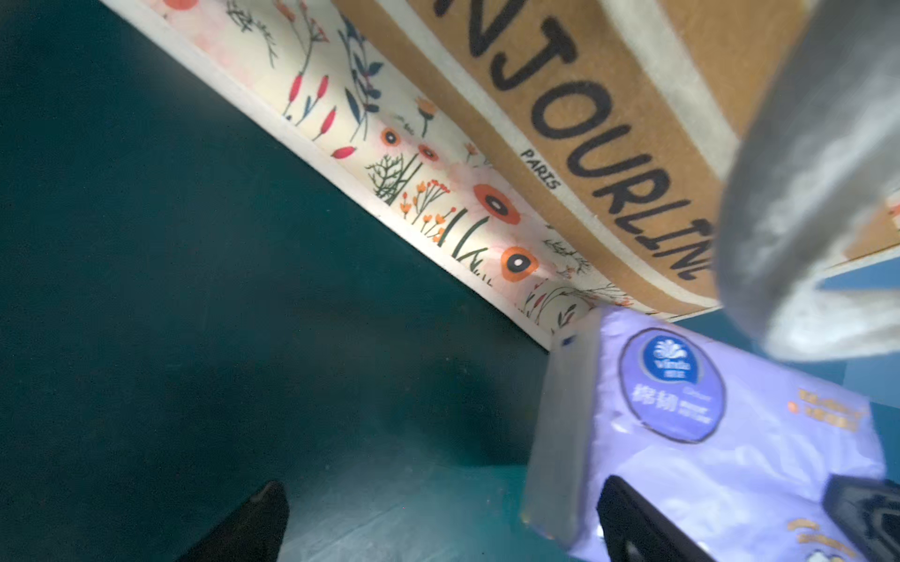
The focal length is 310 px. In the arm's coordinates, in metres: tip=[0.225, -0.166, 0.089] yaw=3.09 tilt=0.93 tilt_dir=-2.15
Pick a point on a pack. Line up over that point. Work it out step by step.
Pack: pixel (706, 438)
Spot straight below the gripper: (359, 438)
Gap right in the image ≈ 0.095 m
Gap up in the image ≈ 0.004 m
Image right, in the arm's axes = (cos(yaw), sin(yaw)) = (cos(3.09), sin(3.09)) = (-0.999, 0.052)
Image up, in the arm's axes = (-sin(yaw), cos(yaw)) = (-0.052, -0.999)
Move = gap right * image right + gap up * image up = 0.095 * (-0.999, 0.052) + 0.004 * (-0.052, -0.999) = (-0.095, 0.001) m
Target = tip + move = (0.225, -0.166) + (-0.095, 0.001) = (0.130, -0.165) m
Distance to move = sqrt((-0.095)^2 + 0.001^2) = 0.095 m
Lined up to begin with (within 0.02 m)? 0.095 >= 0.02, so no
